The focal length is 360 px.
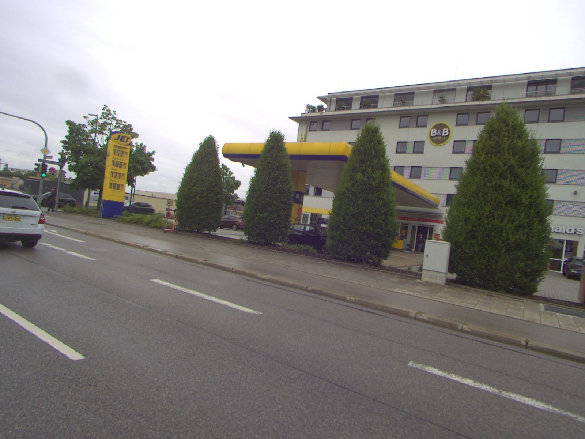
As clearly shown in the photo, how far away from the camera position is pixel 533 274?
1113 centimetres

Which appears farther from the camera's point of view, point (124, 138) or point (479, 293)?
point (124, 138)

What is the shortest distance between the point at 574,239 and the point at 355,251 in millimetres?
28068

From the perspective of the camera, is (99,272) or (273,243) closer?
(99,272)

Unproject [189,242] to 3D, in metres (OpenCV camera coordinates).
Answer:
(-4.59, 0.99, 16.28)

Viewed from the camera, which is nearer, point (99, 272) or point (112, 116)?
point (99, 272)

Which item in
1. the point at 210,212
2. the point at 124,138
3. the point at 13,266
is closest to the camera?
the point at 13,266

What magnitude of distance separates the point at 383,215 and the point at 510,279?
16.2 ft

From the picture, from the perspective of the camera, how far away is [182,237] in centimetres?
1759

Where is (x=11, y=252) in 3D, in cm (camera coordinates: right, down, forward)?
(-664, 75, 870)

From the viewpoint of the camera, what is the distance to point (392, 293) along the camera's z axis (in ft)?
31.4

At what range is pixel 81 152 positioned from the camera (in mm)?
28642

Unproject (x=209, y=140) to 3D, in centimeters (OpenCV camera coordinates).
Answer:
(-470, -433, 2083)

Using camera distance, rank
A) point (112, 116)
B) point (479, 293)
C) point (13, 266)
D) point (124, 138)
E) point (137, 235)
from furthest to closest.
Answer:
point (112, 116) > point (124, 138) > point (137, 235) > point (479, 293) > point (13, 266)

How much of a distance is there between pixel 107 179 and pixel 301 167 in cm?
1362

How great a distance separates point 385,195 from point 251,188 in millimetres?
6669

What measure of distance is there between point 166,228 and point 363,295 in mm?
13564

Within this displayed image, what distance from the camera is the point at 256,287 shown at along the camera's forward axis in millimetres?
8664

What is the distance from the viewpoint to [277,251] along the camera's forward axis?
15.9m

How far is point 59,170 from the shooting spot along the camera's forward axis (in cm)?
2777

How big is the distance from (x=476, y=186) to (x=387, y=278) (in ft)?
14.0

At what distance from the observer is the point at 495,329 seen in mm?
7177

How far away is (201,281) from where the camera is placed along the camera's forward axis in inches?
333
